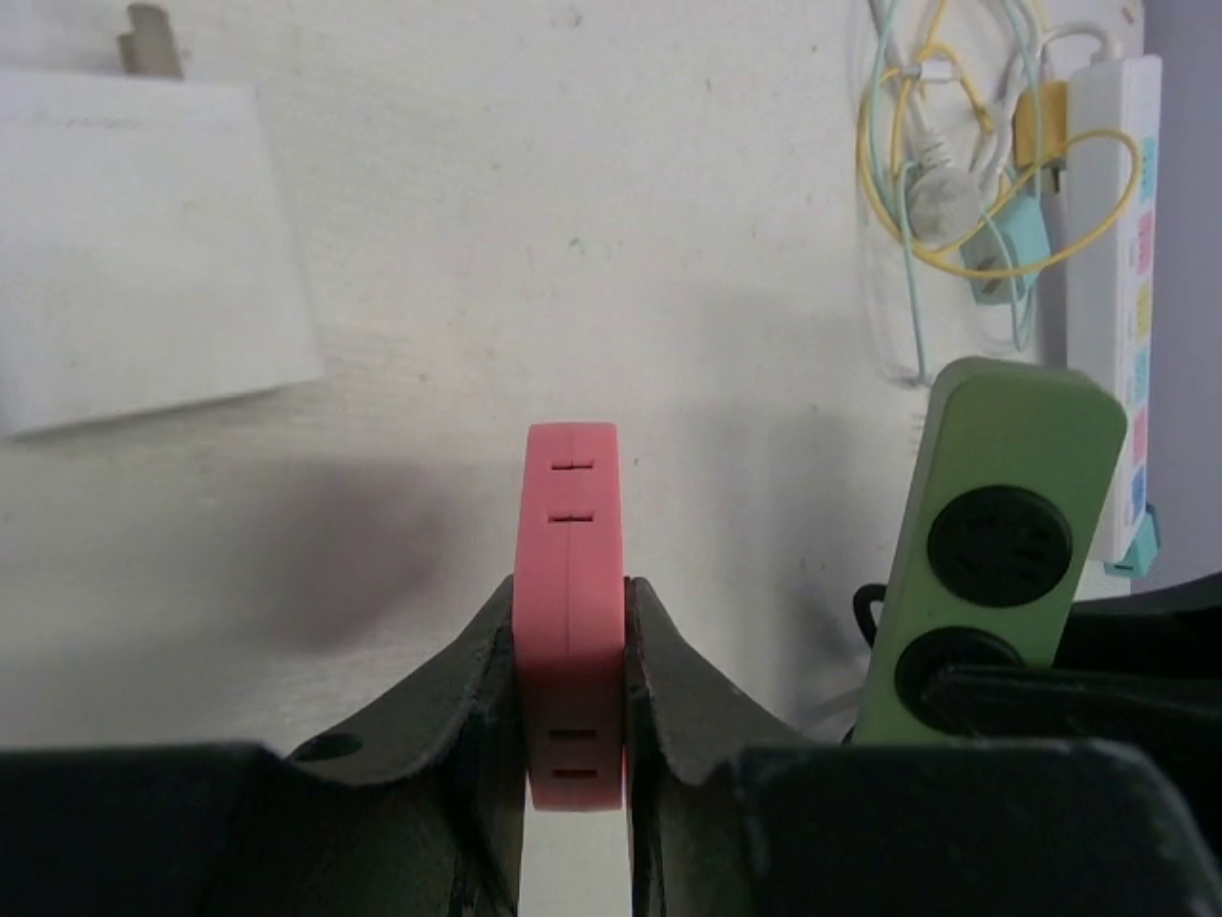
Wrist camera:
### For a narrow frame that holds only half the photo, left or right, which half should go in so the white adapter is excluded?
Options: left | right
right

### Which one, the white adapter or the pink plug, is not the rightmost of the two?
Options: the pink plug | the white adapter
the white adapter

